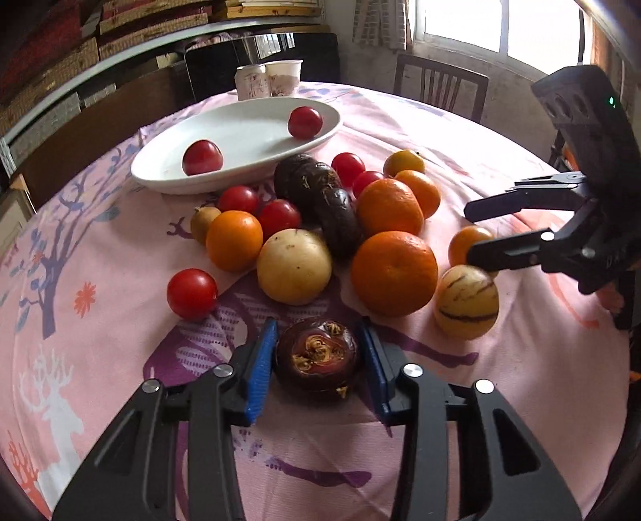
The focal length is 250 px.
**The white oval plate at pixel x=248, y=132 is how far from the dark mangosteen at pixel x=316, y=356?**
Approx. 0.306 metres

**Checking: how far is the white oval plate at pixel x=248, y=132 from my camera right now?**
Approx. 0.293 metres

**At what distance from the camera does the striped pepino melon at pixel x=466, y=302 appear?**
Approx. 0.101 metres

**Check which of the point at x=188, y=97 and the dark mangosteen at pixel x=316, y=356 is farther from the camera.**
The point at x=188, y=97

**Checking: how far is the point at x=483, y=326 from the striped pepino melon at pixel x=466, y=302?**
Approx. 0.016 metres

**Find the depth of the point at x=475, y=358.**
Approx. 0.110 metres

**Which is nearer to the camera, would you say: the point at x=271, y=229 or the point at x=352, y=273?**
The point at x=352, y=273

